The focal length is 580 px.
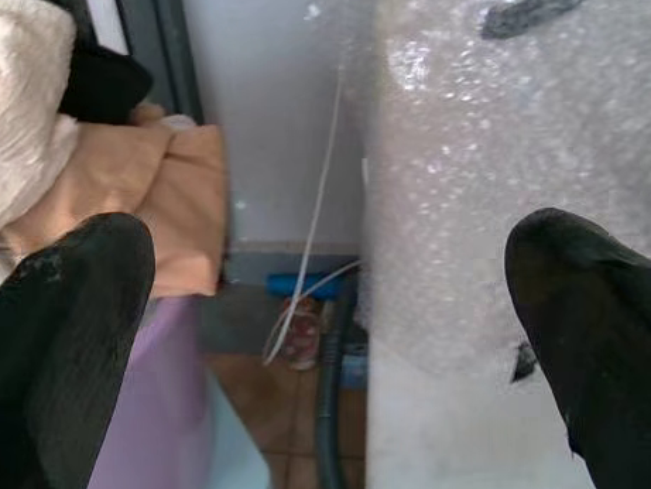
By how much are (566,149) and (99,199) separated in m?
0.279

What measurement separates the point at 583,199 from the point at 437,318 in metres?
0.154

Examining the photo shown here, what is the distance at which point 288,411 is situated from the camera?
1023mm

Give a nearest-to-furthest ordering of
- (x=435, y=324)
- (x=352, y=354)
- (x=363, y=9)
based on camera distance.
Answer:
(x=363, y=9) → (x=435, y=324) → (x=352, y=354)

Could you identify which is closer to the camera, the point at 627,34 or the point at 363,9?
the point at 627,34

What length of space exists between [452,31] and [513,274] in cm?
24.8

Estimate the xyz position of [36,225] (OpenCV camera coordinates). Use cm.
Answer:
(-15.9, -1.0, 30.6)

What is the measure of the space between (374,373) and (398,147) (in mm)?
292

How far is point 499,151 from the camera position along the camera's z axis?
35.2cm

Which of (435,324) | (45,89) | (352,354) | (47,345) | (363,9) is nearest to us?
(47,345)

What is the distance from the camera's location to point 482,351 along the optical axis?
471mm

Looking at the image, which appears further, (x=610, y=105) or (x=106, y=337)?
(x=610, y=105)

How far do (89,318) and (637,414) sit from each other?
2.66 inches

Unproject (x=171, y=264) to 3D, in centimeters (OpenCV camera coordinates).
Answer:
(-10.2, 1.3, 37.8)

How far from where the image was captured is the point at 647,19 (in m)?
0.290

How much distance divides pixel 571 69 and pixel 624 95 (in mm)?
32

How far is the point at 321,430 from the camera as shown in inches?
38.68

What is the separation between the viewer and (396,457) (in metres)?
0.709

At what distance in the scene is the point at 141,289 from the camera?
0.325 ft

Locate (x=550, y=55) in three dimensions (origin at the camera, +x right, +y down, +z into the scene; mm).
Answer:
(121, -102, 310)

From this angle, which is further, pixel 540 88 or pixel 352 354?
pixel 352 354

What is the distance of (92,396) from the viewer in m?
0.075

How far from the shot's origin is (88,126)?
1.101 ft
